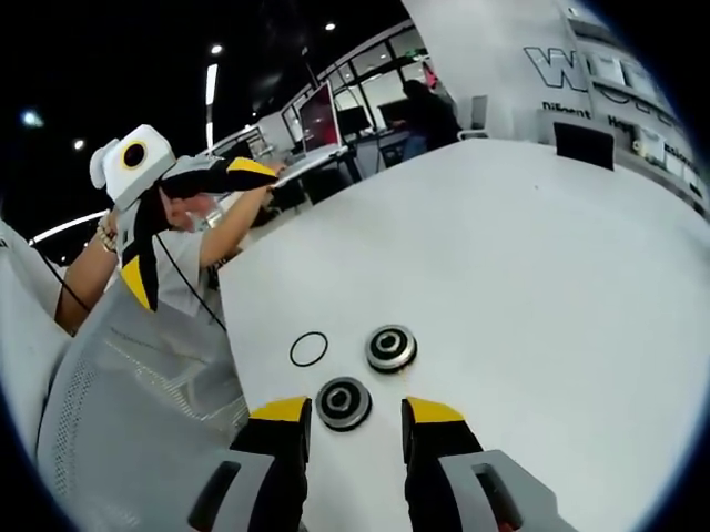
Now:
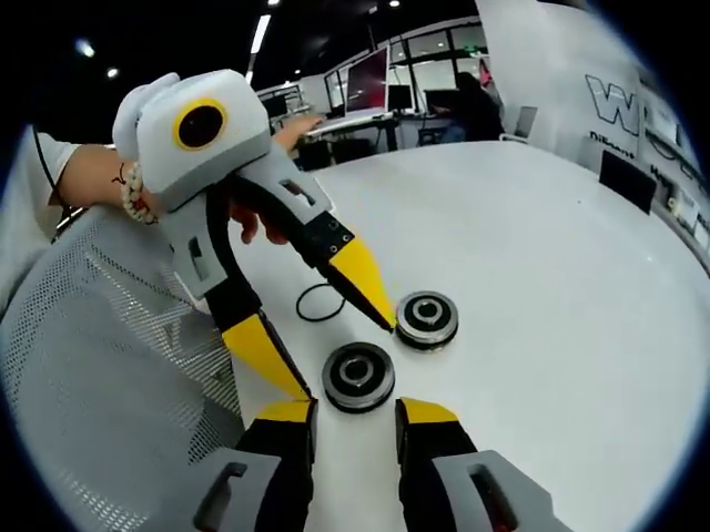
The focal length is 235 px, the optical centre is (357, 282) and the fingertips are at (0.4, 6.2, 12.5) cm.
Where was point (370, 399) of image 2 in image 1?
[353, 419]
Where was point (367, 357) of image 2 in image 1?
[346, 388]
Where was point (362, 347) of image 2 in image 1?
[341, 381]
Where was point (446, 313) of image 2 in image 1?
[403, 341]
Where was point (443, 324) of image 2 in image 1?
[402, 350]
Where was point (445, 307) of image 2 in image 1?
[402, 336]
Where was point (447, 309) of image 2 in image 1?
[404, 337]
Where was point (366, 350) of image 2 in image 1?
[345, 383]
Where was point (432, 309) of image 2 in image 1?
[391, 340]
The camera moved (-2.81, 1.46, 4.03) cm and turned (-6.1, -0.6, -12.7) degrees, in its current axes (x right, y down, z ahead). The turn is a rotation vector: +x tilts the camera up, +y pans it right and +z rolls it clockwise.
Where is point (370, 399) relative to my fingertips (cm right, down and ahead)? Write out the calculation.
Match in image 1: (353, 419)
Lens distortion: too large to triangulate
Estimated depth ≈ 11.5 cm
Right of the camera ≈ 0.7 cm
Down from the camera ≈ 6.3 cm
Offset = (right, down, depth) - fingertips = (0.7, 6.3, 11.5) - (0.4, 6.2, 12.5) = (0.3, 0.1, -1.0) cm
Between the fingers? yes
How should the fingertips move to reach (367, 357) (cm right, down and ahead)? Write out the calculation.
Match in image 1: (346, 388)
Lens distortion: too large to triangulate
Estimated depth ≈ 13.2 cm
Right of the camera ≈ 0.6 cm
Down from the camera ≈ 4.4 cm
Offset = (right, down, depth) - fingertips = (0.6, 4.4, 13.2) - (0.4, 6.2, 12.5) = (0.2, -1.8, 0.7) cm
Between the fingers? no
